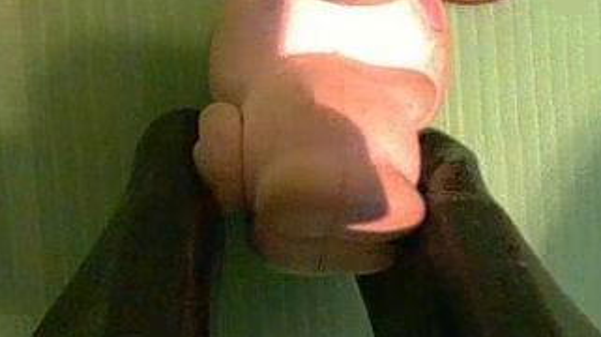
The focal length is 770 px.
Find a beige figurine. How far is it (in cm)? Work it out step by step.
Position in the image: (330, 40)
Edges: (213, 49), (444, 86)
Span in pixels = √((444 − 213)² + (86 − 49)²) = 234 px
Actual span ≈ 2.7 cm
Distance from the camera = focal length × actual span / span in pixels = 770 × 2.7 / 234 = 8.9 cm
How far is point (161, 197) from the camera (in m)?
0.079
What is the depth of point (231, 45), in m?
0.088
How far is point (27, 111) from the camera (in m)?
0.100
